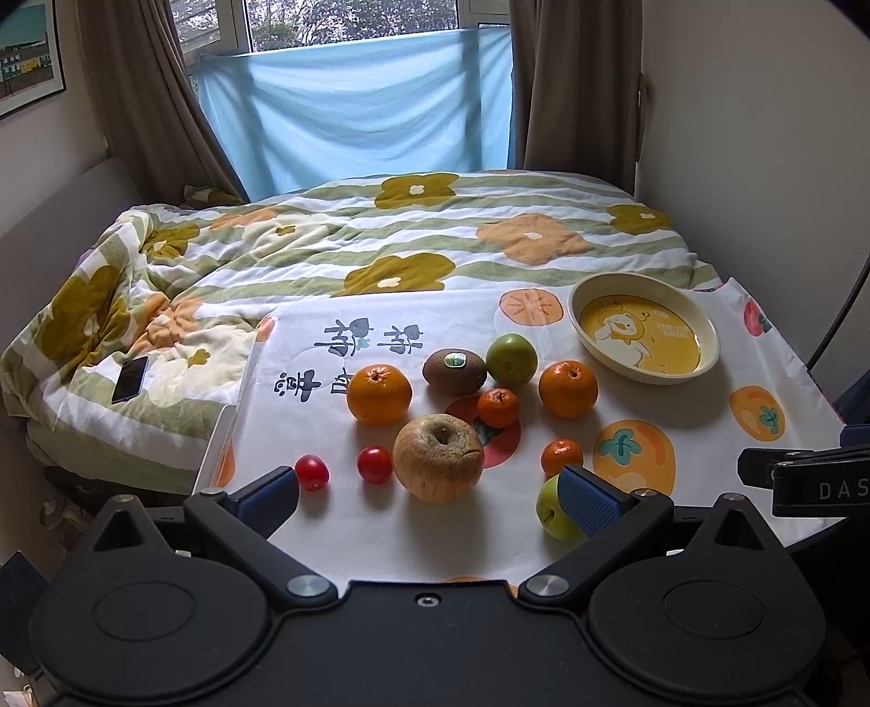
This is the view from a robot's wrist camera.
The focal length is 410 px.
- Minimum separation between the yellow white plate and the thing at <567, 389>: 3 cm
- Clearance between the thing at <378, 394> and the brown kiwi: 3 cm
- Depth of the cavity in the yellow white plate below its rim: 3 cm
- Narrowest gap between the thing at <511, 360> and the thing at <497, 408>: 2 cm
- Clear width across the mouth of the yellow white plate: 19 cm
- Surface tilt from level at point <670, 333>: 3°
